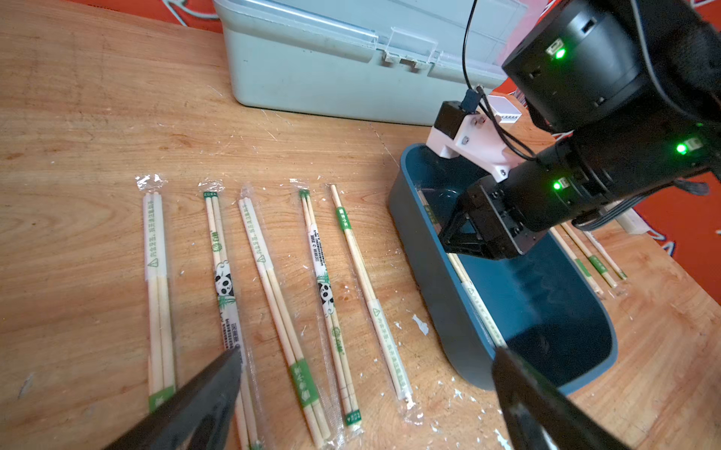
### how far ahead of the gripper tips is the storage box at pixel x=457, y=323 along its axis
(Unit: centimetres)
8.0

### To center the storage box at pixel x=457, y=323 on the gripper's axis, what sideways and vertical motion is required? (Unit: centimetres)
right 7.3, down 7.1

